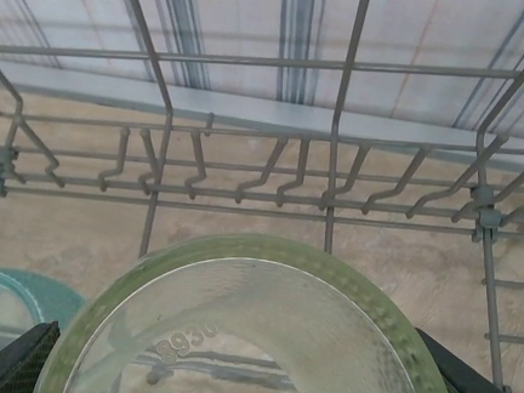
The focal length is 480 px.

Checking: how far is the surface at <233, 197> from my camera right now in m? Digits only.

0.336

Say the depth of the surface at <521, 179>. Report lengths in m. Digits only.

0.312

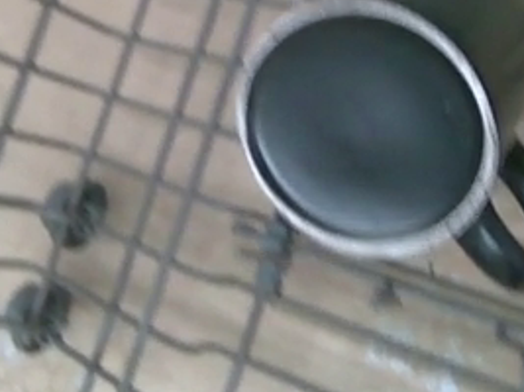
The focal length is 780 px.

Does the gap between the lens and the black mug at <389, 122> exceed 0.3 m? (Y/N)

N

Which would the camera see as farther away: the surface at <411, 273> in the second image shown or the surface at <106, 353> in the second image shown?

surface at <106, 353> in the second image shown

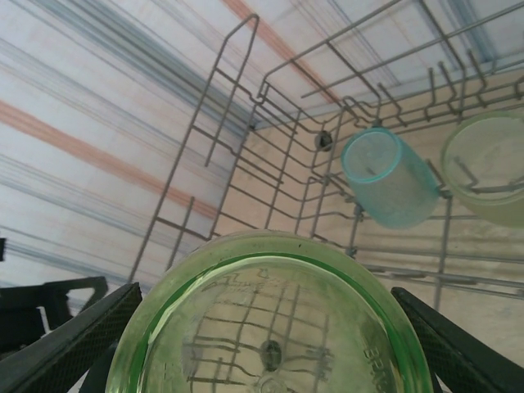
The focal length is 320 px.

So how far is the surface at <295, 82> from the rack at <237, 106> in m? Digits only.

0.224

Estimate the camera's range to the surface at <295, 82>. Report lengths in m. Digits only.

0.634

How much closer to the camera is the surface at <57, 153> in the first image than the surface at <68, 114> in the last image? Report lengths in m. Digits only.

0.297

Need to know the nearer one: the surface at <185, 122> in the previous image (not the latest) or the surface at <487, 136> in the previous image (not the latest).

surface at <487, 136> in the previous image (not the latest)

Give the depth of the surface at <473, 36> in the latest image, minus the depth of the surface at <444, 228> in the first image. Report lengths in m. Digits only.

0.076

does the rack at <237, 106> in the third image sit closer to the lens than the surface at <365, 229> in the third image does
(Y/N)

N

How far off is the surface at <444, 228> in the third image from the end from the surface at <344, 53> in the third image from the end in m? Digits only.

0.134

